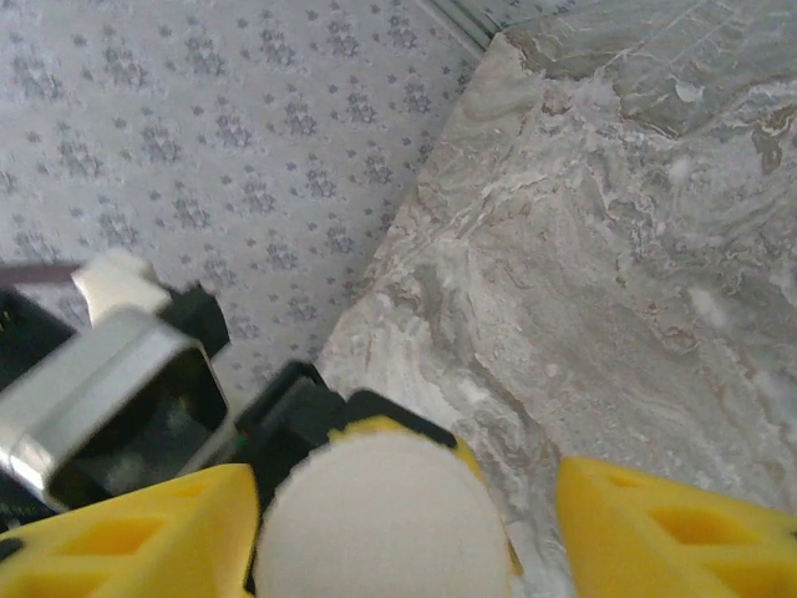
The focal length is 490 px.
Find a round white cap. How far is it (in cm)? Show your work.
Location: (382, 516)
Edge pixels: (265, 515), (498, 515)
Size in the image = 498 − 265 = 233 px
Physical size ≈ 3.9 cm
Depth = focal length × physical size ÷ size in the image = 490 × 3.9 ÷ 233 = 8.2 cm
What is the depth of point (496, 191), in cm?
51.2
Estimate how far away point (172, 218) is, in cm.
60.9
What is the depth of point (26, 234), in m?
0.549
